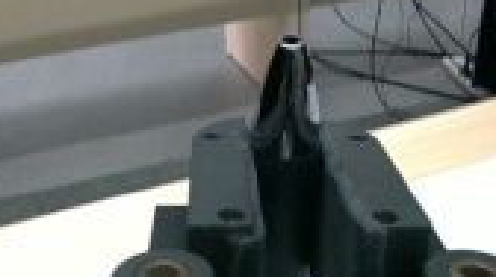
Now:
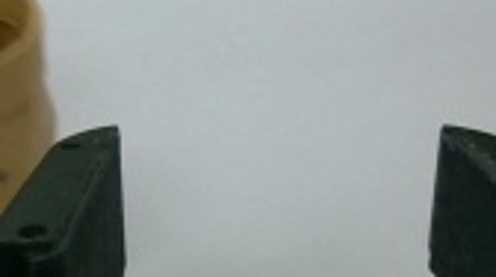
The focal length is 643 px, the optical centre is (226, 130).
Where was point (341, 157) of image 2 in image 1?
out of view
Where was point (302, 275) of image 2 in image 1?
out of view
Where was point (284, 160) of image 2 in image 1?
out of view
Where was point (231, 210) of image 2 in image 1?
out of view
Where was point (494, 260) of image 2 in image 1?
on the gripper
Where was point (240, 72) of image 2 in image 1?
out of view
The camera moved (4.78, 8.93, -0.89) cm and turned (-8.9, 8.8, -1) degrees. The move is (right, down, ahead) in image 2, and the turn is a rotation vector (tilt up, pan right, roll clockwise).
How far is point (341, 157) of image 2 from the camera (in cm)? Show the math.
Same point in image 1: out of view, so can't triangulate
Estimated depth ≈ 27.1 cm
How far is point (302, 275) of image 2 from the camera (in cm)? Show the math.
Same point in image 1: out of view, so can't triangulate
Estimated depth ≈ 22.0 cm
